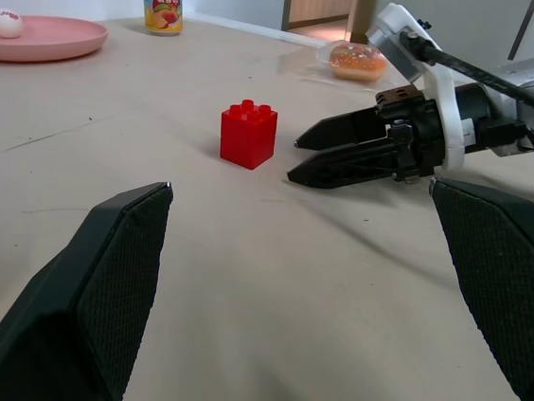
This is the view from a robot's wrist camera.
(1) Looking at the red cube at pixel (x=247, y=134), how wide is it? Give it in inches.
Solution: Around 1.6 inches
